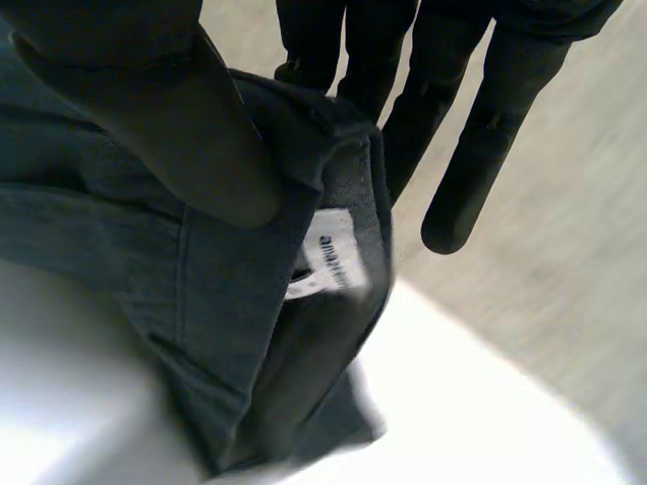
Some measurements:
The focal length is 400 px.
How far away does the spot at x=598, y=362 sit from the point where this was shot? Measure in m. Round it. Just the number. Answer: 0.65
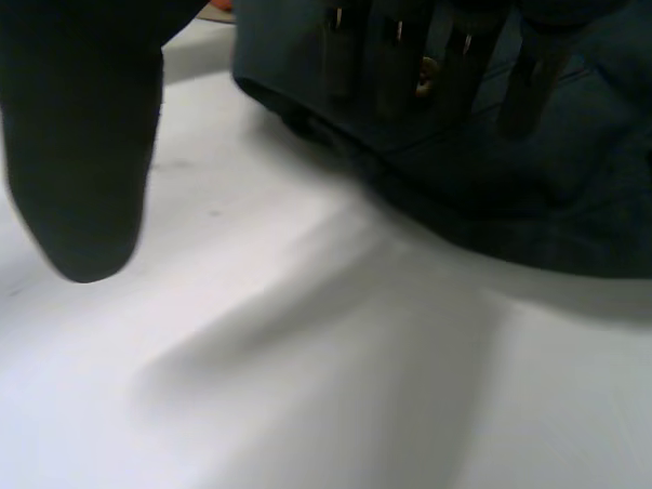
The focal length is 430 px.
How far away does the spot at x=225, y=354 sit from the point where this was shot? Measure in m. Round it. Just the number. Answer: 0.19
